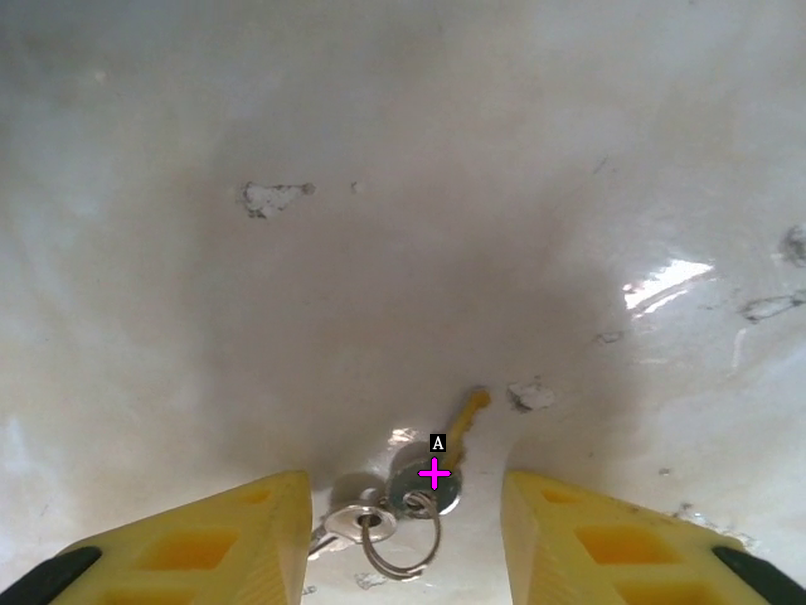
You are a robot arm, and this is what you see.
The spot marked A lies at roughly four inches from the camera.
